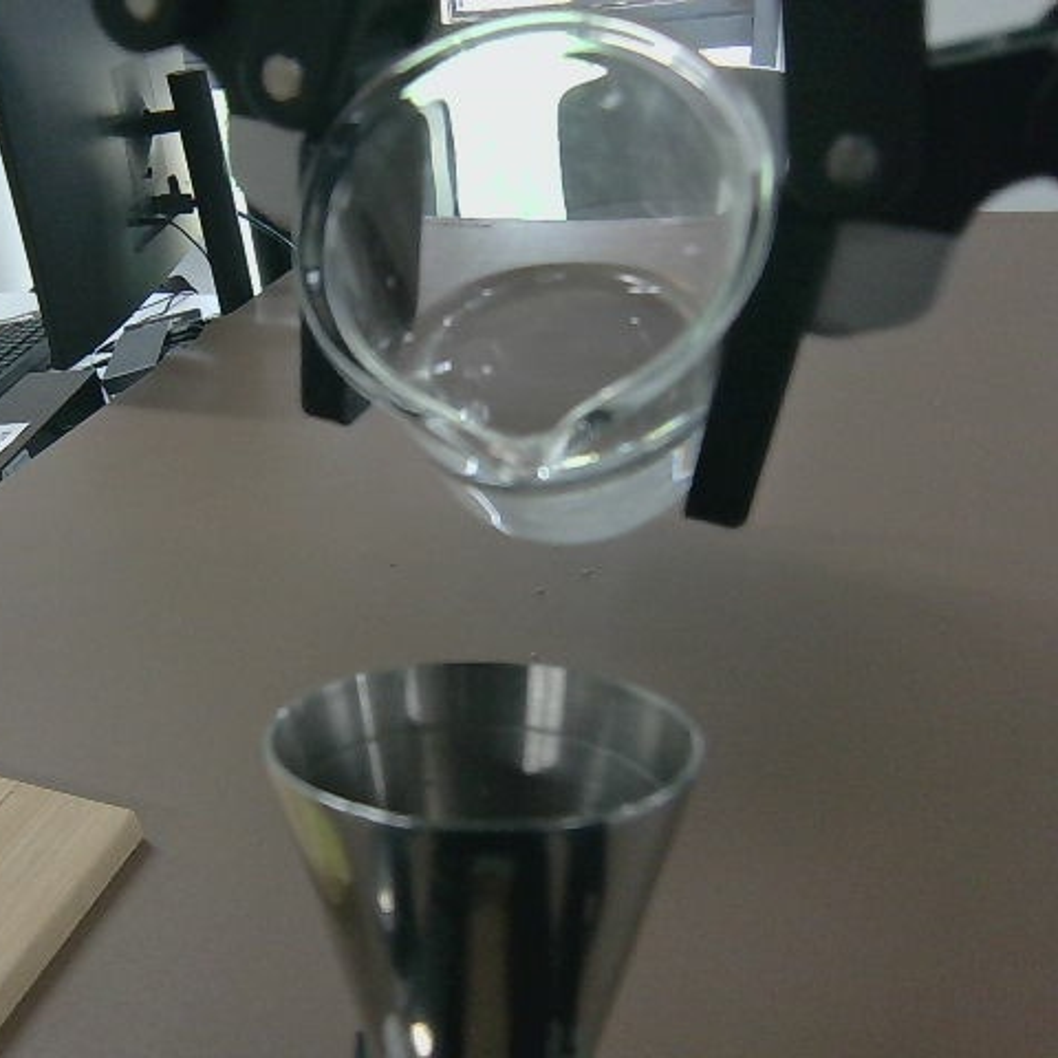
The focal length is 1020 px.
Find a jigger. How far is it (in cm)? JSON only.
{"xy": [437, 882], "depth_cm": 9.9}
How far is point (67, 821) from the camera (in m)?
0.45
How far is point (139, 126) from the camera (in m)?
1.05
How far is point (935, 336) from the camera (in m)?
0.83
